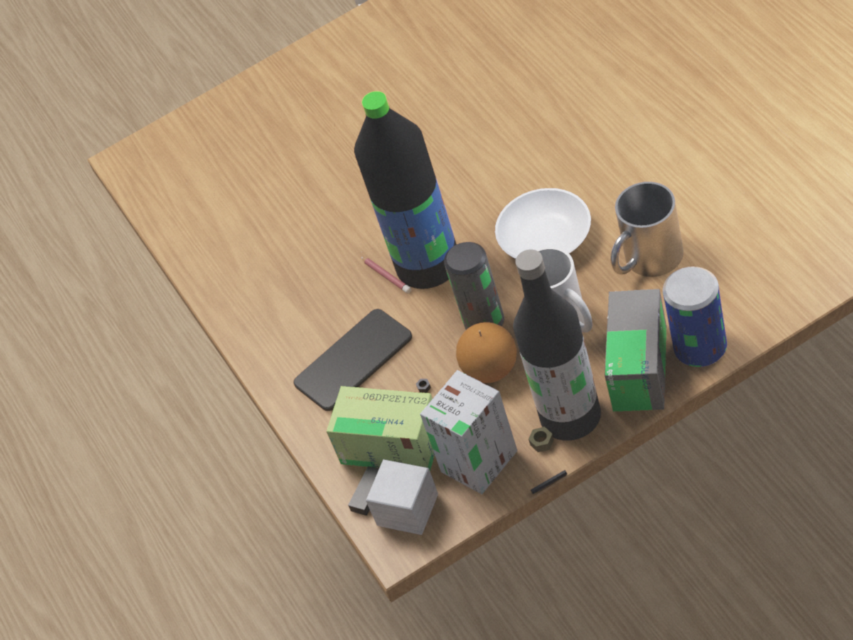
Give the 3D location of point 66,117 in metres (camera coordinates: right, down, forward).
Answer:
(-0.787, -0.442, 4.278)

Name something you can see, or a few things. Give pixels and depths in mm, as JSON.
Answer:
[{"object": "bottle", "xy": [404, 193], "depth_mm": 2424}]

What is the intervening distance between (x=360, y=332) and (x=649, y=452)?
1032mm

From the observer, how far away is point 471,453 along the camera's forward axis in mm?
2290

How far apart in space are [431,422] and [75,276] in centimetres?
185.1

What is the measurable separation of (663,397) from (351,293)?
0.46 meters

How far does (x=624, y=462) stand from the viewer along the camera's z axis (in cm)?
342.3

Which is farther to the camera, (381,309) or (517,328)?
(381,309)

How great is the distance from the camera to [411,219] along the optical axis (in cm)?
246.1

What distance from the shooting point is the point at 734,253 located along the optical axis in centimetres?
249.6

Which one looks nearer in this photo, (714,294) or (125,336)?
(714,294)

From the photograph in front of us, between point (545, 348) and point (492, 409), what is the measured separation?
0.11 meters

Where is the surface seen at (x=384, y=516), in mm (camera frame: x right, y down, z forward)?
(-50, 234, 2328)

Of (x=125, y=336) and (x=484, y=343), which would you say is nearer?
(x=484, y=343)

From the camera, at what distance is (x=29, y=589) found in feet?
11.56

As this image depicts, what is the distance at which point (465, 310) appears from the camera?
2.46m

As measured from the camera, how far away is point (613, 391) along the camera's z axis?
2.35m

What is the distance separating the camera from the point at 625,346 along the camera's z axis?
2347 mm
